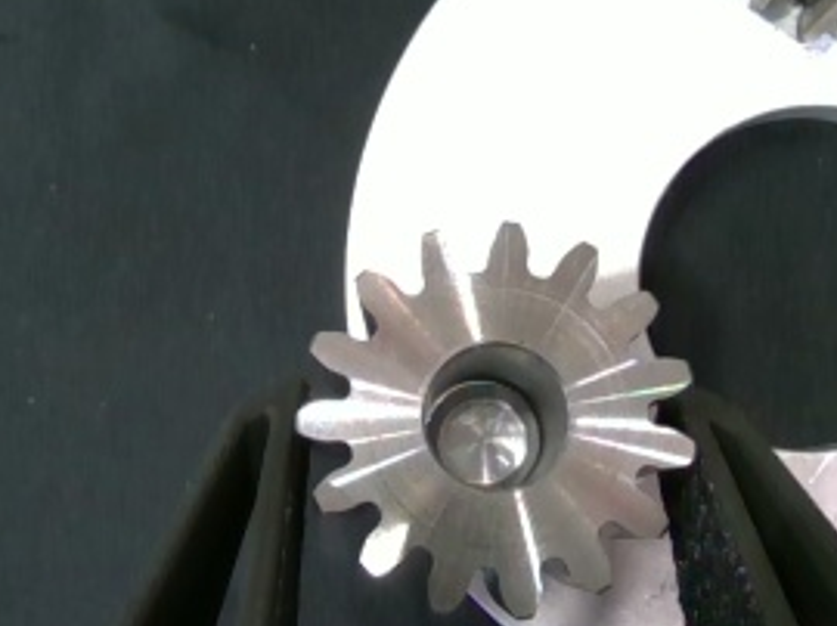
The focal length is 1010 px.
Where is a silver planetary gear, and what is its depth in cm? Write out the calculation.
Pixel: (497, 429)
Endpoints: (324, 507), (643, 348)
Size in pixels = sqrt((643 - 324)**2 + (507 - 348)**2) = 356 px
Actual size ~ 3.8 cm
Distance from the camera = focal length * actual size / size in pixels = 1010 * 3.8 / 356 = 10.8 cm
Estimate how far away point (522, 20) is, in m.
0.148
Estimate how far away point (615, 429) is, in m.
0.105
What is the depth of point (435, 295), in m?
0.106
